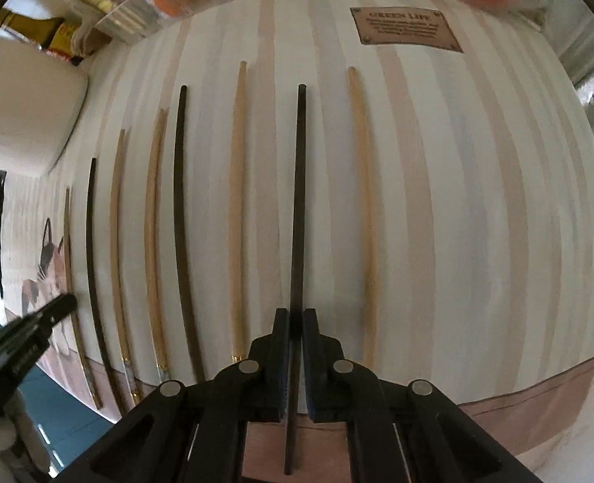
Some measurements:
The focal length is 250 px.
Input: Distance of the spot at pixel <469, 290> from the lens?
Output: approximately 10.6 centimeters
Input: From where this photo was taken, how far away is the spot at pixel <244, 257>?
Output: approximately 13.1 centimeters
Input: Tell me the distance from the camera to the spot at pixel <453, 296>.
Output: approximately 10.8 centimeters
